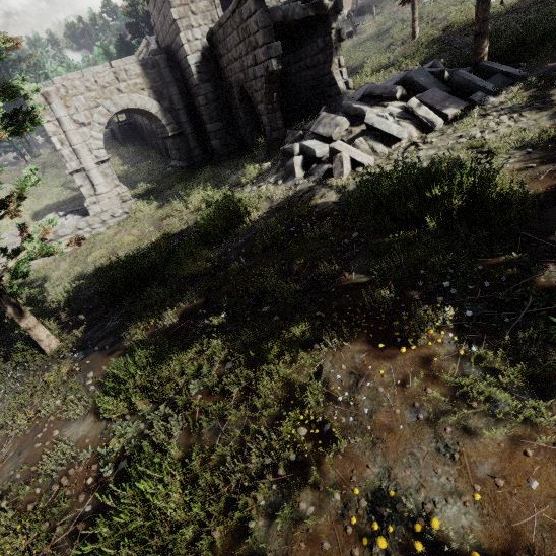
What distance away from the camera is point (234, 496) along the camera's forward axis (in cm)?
281

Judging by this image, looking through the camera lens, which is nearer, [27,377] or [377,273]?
[377,273]

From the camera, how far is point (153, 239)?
36.0ft

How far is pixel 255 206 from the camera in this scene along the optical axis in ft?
30.1

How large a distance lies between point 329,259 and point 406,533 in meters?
3.82

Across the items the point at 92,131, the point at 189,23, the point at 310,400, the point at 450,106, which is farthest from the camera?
the point at 92,131

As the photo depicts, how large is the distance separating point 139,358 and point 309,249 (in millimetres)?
3374

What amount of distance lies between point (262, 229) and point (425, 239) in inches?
148

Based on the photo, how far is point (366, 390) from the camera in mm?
3185

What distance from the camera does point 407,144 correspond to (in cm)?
798

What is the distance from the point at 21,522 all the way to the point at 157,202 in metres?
13.0

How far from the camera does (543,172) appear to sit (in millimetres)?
5115

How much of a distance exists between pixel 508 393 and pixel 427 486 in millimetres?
1051

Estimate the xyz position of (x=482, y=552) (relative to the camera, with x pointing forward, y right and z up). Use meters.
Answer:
(2.11, 1.32, -1.78)

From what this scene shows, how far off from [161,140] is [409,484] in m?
28.0

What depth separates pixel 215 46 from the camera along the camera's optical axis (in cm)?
1453

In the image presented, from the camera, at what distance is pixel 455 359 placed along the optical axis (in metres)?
3.13

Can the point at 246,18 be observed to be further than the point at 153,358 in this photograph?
Yes

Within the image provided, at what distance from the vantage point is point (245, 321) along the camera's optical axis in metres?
5.08

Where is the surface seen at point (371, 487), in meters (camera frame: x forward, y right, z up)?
(2.49, 0.72, -1.63)

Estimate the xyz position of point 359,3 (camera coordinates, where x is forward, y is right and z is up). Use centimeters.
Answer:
(5963, 1408, 4785)

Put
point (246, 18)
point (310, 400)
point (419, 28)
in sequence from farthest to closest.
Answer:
point (419, 28), point (246, 18), point (310, 400)
